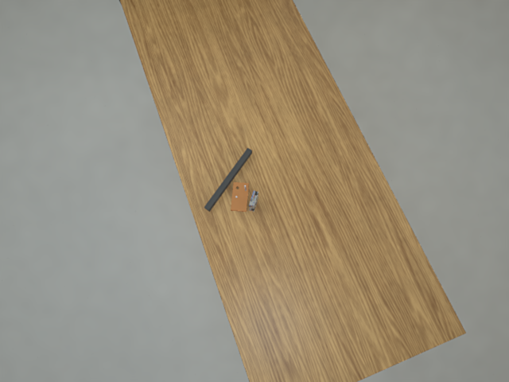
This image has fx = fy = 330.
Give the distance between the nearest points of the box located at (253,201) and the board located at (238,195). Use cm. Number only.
0.9
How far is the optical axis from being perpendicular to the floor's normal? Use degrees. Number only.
74
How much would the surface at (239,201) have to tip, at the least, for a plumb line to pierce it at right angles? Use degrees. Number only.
1
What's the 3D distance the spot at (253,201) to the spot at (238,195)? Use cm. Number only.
9.4
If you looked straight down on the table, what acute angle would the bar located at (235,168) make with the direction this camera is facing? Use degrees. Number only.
35
